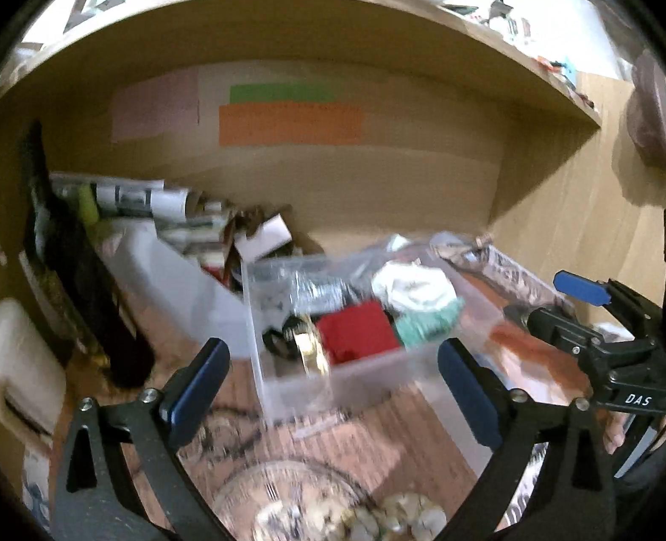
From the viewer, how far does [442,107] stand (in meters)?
0.345

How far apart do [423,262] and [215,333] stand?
0.294m

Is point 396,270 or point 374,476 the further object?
point 396,270

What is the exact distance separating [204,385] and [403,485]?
0.607 ft

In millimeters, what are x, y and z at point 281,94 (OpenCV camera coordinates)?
(-71, -240, 292)

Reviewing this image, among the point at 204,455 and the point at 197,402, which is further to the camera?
the point at 204,455

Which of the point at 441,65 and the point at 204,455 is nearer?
the point at 204,455

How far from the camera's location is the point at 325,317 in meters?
0.252

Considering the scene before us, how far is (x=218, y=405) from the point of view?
0.212 m

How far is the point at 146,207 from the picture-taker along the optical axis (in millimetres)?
212

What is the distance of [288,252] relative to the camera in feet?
1.231

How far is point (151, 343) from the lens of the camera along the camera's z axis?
0.778 ft

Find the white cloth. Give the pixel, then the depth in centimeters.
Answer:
[413,286], 31.2 centimeters

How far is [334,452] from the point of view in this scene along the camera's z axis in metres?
0.186

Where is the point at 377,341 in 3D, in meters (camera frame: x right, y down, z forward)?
(0.042, 0.066, 0.237)

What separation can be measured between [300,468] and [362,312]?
0.160 meters

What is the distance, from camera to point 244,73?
0.262 m

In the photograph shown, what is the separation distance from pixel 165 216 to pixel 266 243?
0.452 ft
